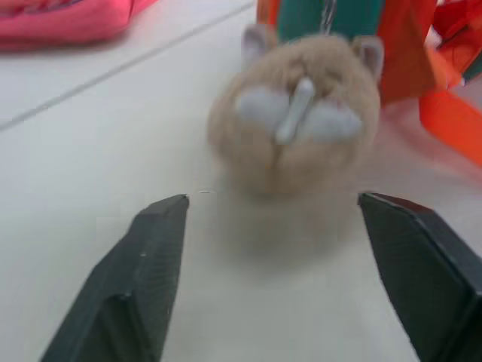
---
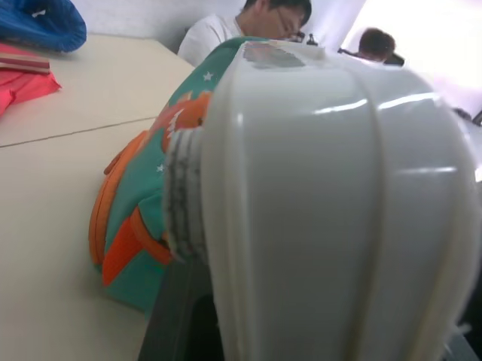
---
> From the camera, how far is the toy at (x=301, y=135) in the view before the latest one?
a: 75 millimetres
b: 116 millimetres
b
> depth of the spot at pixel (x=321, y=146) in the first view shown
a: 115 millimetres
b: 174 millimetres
a
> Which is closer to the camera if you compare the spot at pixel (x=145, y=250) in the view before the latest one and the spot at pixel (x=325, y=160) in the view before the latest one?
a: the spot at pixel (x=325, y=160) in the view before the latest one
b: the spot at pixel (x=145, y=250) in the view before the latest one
b
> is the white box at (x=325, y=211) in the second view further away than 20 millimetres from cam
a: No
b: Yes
b
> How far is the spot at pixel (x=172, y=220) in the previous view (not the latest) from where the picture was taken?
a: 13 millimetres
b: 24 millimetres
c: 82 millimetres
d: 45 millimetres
c
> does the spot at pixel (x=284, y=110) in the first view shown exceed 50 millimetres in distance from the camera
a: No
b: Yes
b
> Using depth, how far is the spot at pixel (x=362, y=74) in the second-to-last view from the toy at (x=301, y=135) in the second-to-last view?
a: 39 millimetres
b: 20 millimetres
a
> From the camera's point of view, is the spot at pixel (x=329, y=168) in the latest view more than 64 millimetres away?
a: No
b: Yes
a
